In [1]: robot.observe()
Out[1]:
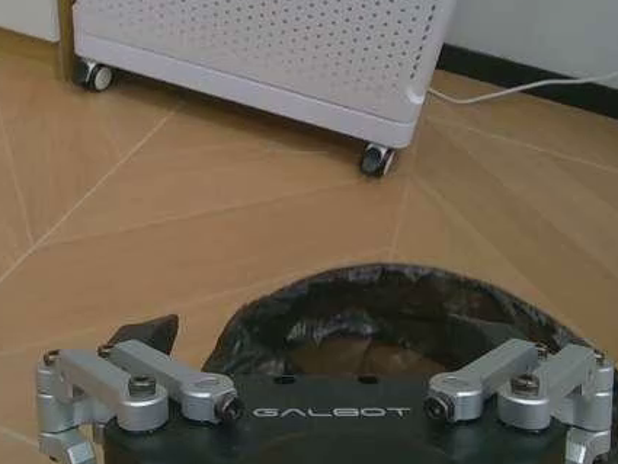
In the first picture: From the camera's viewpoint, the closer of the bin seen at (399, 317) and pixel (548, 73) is the bin seen at (399, 317).
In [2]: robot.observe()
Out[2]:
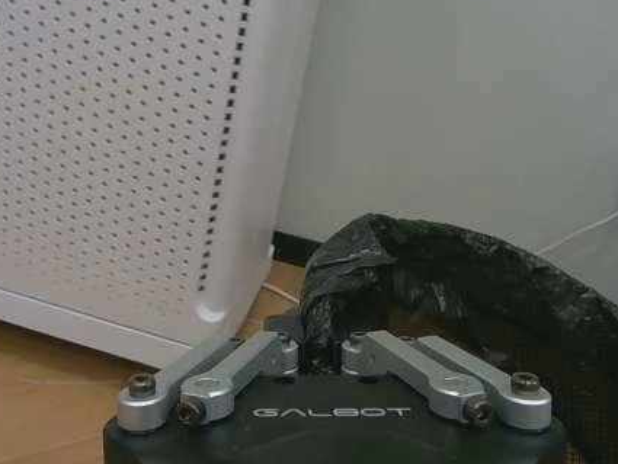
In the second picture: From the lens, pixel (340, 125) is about 1.021 m away.
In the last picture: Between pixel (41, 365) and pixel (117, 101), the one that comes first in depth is pixel (117, 101).
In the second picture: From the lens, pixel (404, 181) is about 1.036 m away.
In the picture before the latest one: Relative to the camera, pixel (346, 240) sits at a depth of 0.765 m.
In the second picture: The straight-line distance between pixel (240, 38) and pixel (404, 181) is 0.569 m.
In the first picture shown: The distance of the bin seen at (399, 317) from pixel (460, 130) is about 0.766 m.
